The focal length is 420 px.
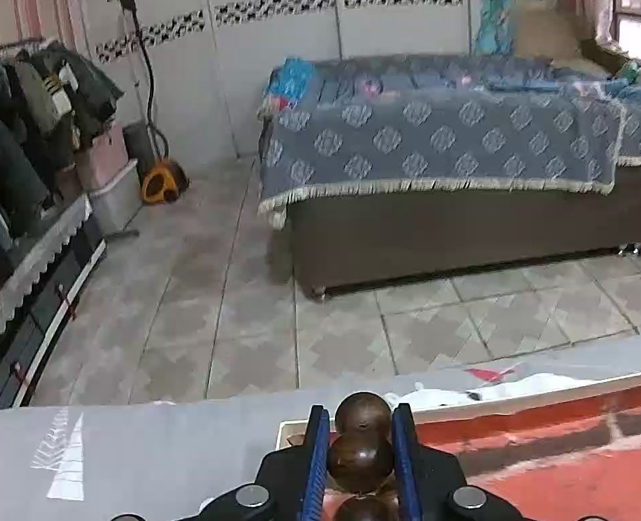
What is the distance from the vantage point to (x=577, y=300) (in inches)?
54.41

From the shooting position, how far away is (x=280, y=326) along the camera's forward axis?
1.505 m

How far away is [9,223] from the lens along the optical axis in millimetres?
1374

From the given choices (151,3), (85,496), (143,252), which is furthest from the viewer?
(151,3)

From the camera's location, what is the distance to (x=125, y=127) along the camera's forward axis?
284.3 centimetres

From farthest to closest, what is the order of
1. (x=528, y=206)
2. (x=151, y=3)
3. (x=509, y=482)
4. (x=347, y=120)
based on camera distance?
(x=151, y=3) → (x=528, y=206) → (x=347, y=120) → (x=509, y=482)

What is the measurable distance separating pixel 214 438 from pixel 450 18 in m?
3.382

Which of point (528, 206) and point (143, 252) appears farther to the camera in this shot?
point (143, 252)

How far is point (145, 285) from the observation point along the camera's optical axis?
1920mm

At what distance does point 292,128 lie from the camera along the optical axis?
1.208 metres

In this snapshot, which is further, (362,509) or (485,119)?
(485,119)

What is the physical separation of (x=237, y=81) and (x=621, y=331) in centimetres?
294.5

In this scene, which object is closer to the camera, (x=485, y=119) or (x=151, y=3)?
(x=485, y=119)

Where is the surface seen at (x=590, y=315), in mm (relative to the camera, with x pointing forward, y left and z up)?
(1307, -1001, -178)

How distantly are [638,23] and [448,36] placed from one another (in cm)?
155.7

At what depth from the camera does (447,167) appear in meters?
1.296

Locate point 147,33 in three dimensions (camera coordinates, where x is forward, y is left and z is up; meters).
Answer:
(2.676, 1.345, 1.777)

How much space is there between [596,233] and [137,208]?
109.20 inches

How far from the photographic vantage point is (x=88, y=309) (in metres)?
1.829

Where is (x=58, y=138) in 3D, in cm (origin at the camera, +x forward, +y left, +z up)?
(162.1, 123.2, 60.7)

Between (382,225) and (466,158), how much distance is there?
366mm

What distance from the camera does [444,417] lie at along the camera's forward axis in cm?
21.6

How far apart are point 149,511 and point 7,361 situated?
1559 millimetres
